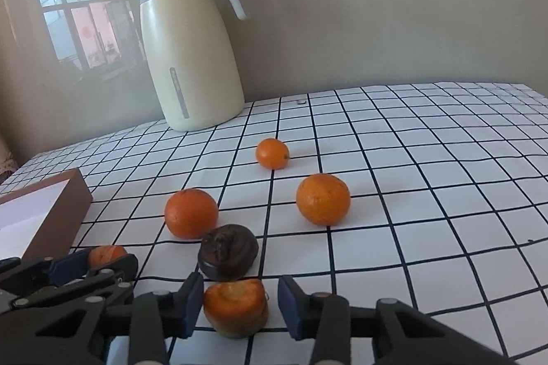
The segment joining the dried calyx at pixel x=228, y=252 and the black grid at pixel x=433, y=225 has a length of 14.8 centimetres.
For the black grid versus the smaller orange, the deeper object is the smaller orange.
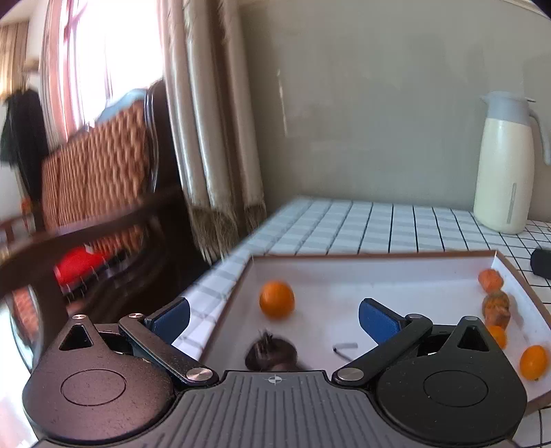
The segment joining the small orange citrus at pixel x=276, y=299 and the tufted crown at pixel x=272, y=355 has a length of 6.7 centimetres.
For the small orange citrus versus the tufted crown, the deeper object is the small orange citrus.
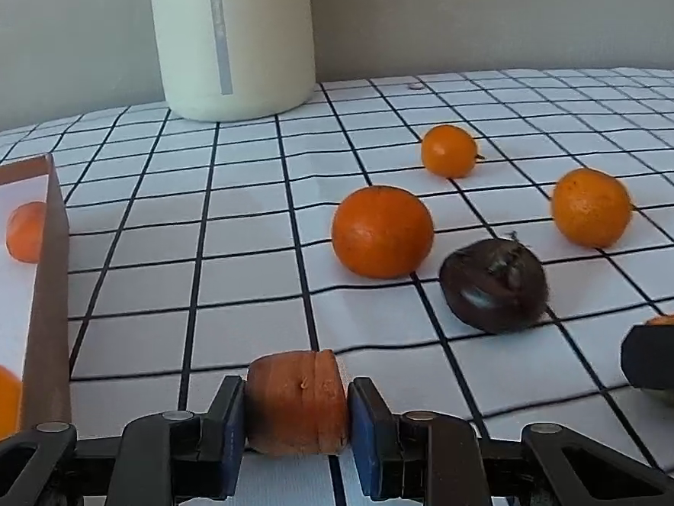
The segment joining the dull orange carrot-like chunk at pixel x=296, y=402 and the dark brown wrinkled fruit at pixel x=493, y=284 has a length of 9.5 centimetres.
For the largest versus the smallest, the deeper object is the smallest.
